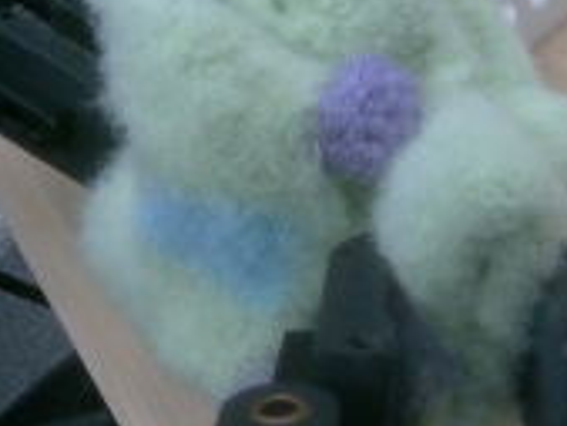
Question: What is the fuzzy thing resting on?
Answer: A light wood-coloured surface.

Question: I want to know how far the green cloth at (347, 176) is from the camera.
Answer: 9.1 cm.

Question: For this image, determine the depth of pixel (320, 380).
Answer: 7.1 cm.

Question: Is pixel (306, 15) nearer to the point the photo was taken from than pixel (179, 407)?
Answer: Yes.

Question: Estimate the true distance between the green cloth at (347, 176) and pixel (186, 404).
Answer: 16.7 cm.

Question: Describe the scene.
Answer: A fuzzy, pale green item with a blue patch and a round purple tuft fills most of the view. It lies on a light wood-coloured surface, with dark gripper parts in front of it. The picture is slightly blurry.

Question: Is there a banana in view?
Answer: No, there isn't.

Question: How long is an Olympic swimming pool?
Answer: 50 metres.

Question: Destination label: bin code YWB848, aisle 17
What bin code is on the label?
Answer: The bin code is YWB848.

